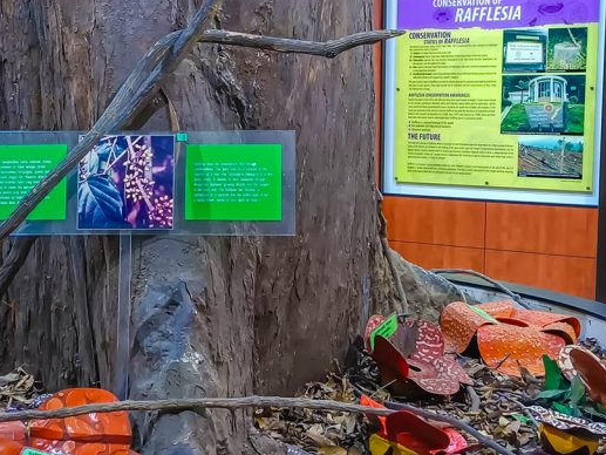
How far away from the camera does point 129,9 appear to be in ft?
5.91

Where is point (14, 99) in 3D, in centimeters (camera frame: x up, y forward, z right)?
(31, 210, -69)

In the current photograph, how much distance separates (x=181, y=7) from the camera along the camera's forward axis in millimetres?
1832

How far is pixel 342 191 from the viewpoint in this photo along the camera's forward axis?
7.33 feet

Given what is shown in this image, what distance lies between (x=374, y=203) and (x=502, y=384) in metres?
0.56

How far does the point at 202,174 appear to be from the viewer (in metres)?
1.70

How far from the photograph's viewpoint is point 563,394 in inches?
84.8

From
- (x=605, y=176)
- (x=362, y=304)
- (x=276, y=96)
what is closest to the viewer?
(x=276, y=96)

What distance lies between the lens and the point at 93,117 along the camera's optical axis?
182 cm

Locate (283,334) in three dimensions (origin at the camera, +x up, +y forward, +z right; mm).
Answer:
(-246, 2101, -49)

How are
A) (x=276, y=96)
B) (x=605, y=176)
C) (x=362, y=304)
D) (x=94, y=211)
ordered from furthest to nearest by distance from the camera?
1. (x=605, y=176)
2. (x=362, y=304)
3. (x=276, y=96)
4. (x=94, y=211)

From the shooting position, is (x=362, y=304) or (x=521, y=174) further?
(x=521, y=174)

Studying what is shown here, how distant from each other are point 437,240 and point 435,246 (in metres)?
0.04

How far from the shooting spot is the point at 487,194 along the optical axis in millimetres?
5176

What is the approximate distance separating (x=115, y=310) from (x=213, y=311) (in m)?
0.19

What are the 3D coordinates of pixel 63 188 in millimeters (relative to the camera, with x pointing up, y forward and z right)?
(74, 1686, -454)

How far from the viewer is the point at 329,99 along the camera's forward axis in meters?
2.15

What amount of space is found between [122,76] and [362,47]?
72 cm

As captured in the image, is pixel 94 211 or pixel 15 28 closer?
pixel 94 211

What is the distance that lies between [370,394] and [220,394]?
0.54 metres

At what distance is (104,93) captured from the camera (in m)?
1.82

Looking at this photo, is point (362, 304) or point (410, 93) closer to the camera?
point (362, 304)

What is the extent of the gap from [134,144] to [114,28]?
0.93 feet
